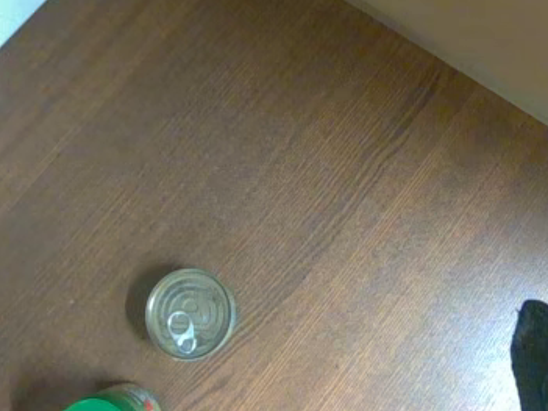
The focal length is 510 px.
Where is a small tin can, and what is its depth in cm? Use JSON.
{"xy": [191, 310], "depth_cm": 43.6}
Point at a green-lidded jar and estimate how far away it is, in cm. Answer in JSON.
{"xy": [122, 396], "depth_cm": 39.6}
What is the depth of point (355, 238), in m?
0.474
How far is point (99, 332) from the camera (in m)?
0.466
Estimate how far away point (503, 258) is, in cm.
45.8
